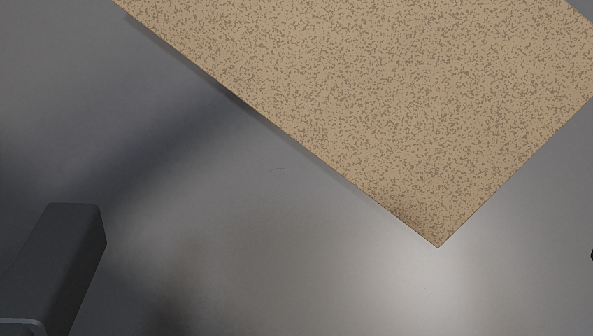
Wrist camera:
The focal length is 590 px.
closer: the box seen at (397, 87) or point (84, 311) - The box seen at (397, 87).
larger camera distance point (108, 228) or point (502, 111) - Point (108, 228).
Distance (the box seen at (397, 87), point (84, 311)) - 14.6 inches.
